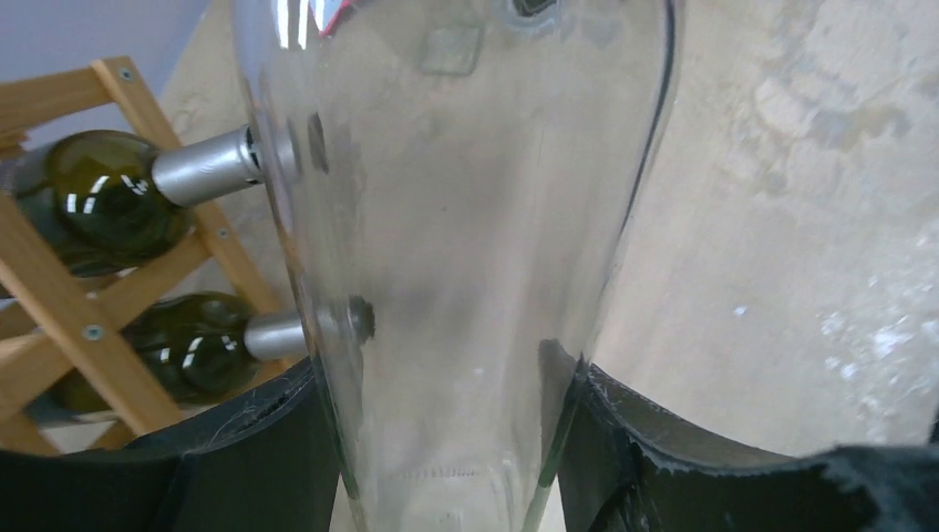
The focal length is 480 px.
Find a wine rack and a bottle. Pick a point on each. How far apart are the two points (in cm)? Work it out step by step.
Wine rack: at (80, 309), depth ≈ 22.5 cm
Bottle: at (105, 191), depth ≈ 23.3 cm
Offset in the image plane ≈ 5.8 cm
Depth offset = 23.3 - 22.5 = 0.8 cm
Straight-line distance = √(offset in the image plane² + depth offset²) = √(5.8² + 0.8²) = 5.9 cm
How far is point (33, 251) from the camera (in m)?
0.213
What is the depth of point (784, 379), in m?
0.260
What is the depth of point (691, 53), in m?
0.320
